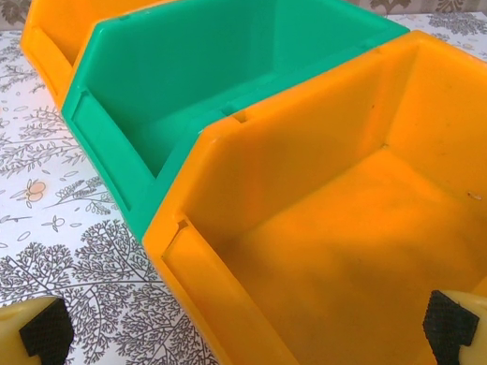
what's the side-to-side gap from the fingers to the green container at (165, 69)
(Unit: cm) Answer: left 5.3cm
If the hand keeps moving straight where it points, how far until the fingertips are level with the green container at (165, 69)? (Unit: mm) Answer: 185mm
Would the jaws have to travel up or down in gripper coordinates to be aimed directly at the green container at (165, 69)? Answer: up
